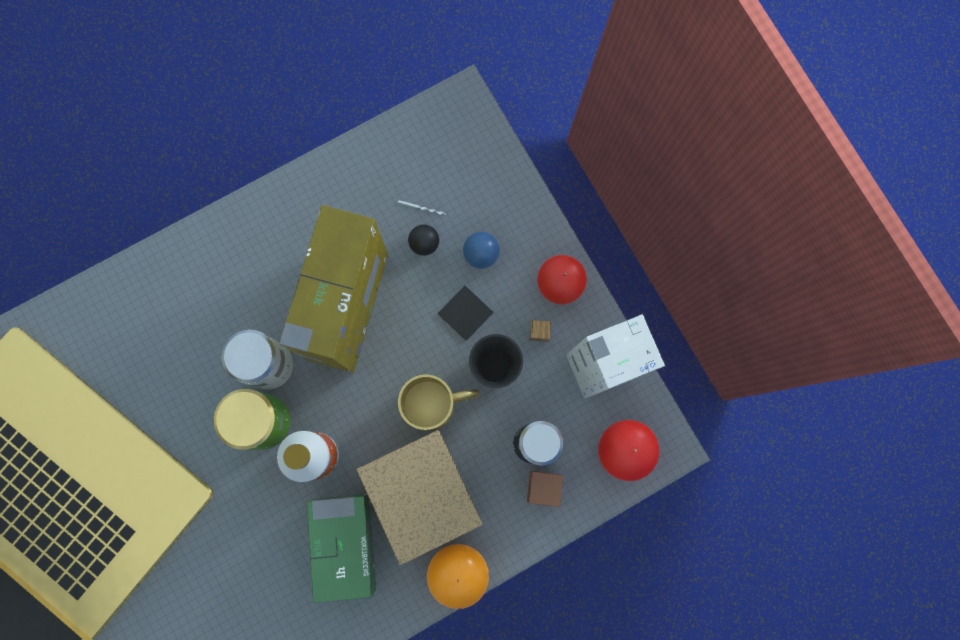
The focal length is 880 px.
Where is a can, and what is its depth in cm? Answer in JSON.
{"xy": [538, 443], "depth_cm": 105.6}
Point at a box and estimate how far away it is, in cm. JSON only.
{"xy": [419, 497], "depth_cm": 109.3}
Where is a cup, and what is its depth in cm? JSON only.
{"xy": [496, 361], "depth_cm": 120.0}
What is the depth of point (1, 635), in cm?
105.2
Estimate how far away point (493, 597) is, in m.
1.83
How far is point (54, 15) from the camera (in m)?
1.99
